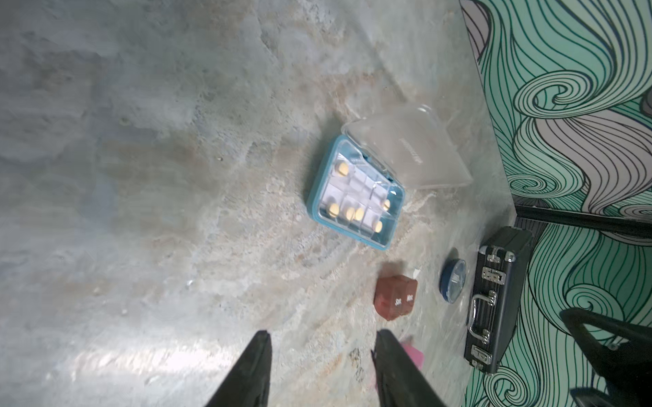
the spot at pixel (x=495, y=283)/the spot at pixel (x=67, y=190) closer to camera:
The spot at pixel (x=67, y=190).
the spot at pixel (x=273, y=276) depth from viewpoint:
174 mm.
measured depth of the spot at pixel (x=134, y=173):
113 mm.
farther from viewpoint the spot at pixel (x=488, y=91) vs the spot at pixel (x=294, y=246):
The spot at pixel (x=488, y=91).
the spot at pixel (x=304, y=354) distance to camera:
208 mm.
direct distance the spot at pixel (x=134, y=173)–the spot at pixel (x=294, y=246):
109 mm.
